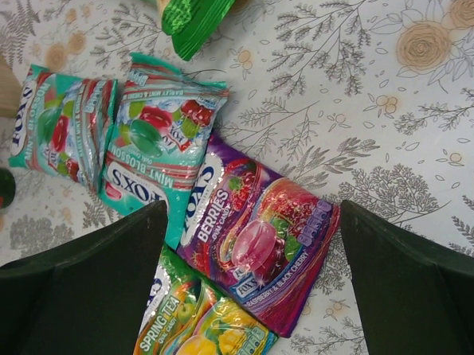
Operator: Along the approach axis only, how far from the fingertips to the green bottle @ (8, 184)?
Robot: 0.173 m more.
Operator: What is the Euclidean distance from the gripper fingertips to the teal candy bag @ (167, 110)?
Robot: Looks like 0.185 m.
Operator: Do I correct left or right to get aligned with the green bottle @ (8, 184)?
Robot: Should be left.
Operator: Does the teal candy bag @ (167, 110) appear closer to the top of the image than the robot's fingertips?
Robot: Yes.
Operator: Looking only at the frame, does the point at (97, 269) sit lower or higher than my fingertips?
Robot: The point at (97, 269) is lower in the frame.
